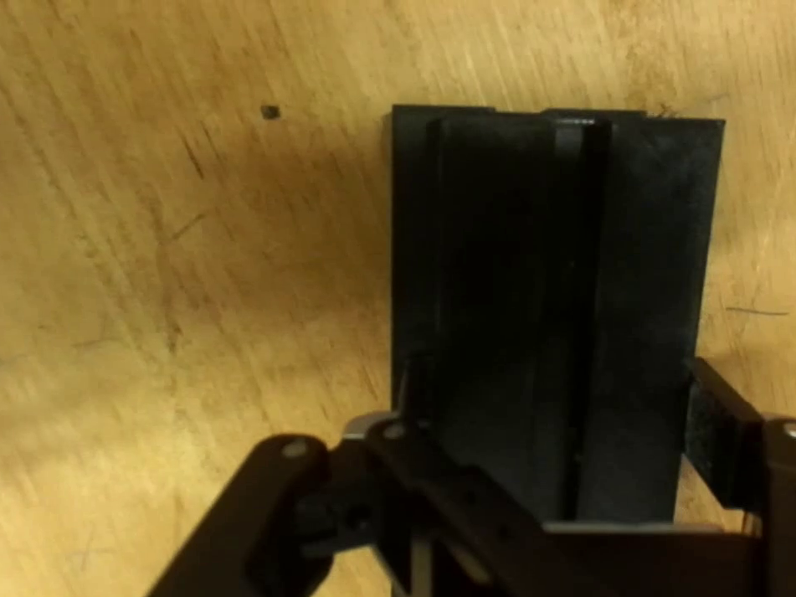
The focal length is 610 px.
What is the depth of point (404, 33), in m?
0.159
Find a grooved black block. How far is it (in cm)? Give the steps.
Location: (552, 202)
Edge pixels: (393, 310), (697, 318)
Apparent size = √((697 − 393)² + (318 − 310)²) = 304 px
True size ≈ 7.4 cm
Distance from the camera = focal length × true size ÷ apparent size = 610 × 7.4 ÷ 304 = 14.8 cm
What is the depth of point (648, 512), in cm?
15.9
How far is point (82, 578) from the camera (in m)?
0.191
